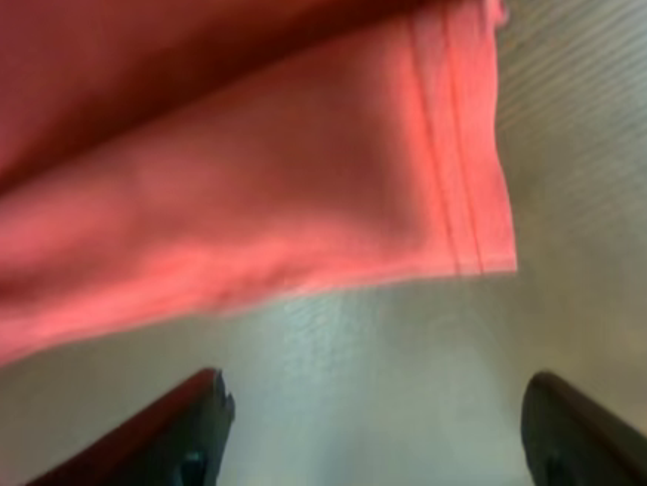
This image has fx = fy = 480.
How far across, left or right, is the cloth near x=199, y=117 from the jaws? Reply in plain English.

Best guess: 49mm left.

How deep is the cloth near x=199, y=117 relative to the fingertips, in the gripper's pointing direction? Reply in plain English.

About 60mm, forward only.

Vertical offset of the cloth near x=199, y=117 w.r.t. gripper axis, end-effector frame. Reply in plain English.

Go 41mm up.

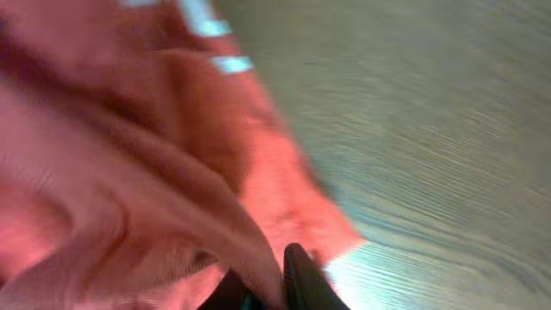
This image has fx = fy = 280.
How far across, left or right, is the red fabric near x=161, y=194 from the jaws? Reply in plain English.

Best guess: 56mm left.

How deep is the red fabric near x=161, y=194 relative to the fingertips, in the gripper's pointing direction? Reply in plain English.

About 46mm, forward only.

